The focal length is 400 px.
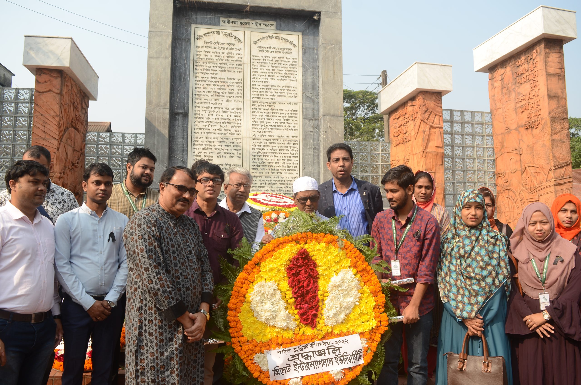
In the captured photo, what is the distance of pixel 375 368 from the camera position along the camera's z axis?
9.62ft

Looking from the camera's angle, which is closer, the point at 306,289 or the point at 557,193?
the point at 306,289

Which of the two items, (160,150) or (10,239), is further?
(160,150)

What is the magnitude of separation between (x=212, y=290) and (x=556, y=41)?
8429 millimetres

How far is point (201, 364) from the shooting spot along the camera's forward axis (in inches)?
105

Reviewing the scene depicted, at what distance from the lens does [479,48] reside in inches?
351

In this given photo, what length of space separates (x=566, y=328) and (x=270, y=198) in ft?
11.2

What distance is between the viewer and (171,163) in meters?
6.23

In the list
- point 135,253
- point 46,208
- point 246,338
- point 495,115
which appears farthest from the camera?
point 495,115

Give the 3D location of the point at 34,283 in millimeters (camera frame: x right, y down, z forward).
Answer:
(-1621, 579, 2543)

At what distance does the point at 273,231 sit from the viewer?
3.24 meters

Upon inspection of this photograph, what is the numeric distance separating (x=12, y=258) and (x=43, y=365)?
28.1 inches

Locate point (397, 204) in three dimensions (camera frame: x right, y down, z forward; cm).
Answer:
(86, 9, 320)

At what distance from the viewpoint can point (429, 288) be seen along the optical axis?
10.3ft

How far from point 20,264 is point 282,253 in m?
1.71

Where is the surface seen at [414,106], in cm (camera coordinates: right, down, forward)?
(266, -186, 863)

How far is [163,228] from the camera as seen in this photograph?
8.20ft

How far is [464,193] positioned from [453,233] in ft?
1.11

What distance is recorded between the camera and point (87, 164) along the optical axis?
27.5 ft

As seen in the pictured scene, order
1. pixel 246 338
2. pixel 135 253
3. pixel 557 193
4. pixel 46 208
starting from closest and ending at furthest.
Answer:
pixel 135 253, pixel 246 338, pixel 46 208, pixel 557 193

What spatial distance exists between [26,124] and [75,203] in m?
5.39

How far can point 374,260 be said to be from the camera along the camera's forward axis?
3195mm

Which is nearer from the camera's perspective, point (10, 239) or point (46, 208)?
point (10, 239)
